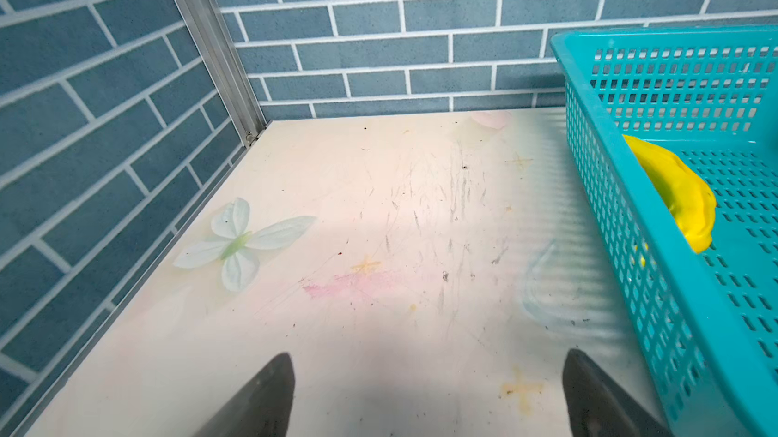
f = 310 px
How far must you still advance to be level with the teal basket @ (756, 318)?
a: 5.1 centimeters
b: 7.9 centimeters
b
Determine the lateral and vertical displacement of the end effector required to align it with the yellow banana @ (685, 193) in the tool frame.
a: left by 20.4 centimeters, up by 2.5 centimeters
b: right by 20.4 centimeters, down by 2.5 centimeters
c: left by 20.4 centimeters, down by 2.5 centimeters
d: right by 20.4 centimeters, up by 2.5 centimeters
b
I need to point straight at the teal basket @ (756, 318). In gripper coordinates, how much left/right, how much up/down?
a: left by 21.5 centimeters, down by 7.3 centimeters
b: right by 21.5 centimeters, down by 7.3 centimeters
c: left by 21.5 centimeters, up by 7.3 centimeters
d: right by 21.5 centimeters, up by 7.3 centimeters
b
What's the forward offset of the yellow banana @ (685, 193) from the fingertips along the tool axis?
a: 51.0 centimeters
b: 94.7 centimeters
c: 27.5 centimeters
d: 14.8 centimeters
d
